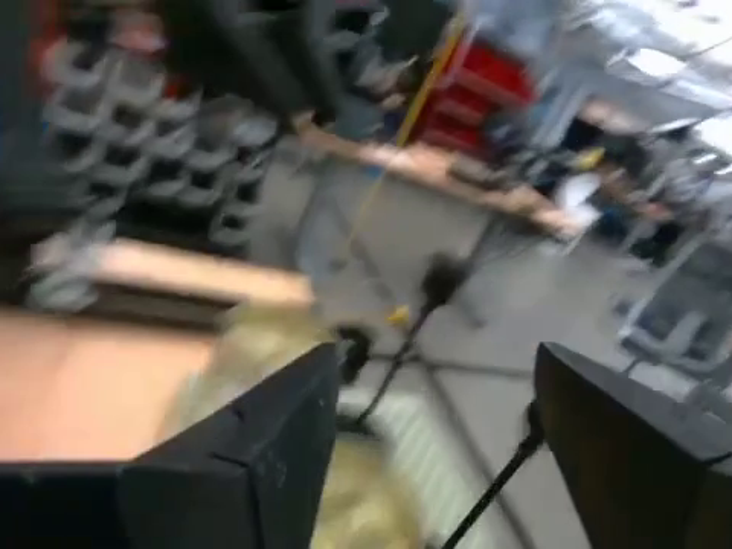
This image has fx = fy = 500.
- the point at 569,261 distance from lens: 5.1 metres.
- the point at 414,247 distance from lens: 3.7 metres.
- the point at 444,156 distance from lens: 2.7 metres.
- the point at 281,288 distance from lens: 0.8 metres.
- the point at 438,227 distance from lens: 4.3 metres.
